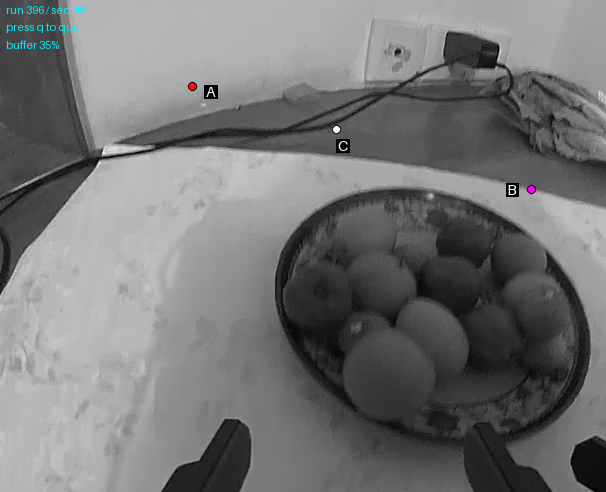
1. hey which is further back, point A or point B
Point A.
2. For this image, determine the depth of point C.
About 381 millimeters.
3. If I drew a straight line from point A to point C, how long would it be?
About 159 millimeters.
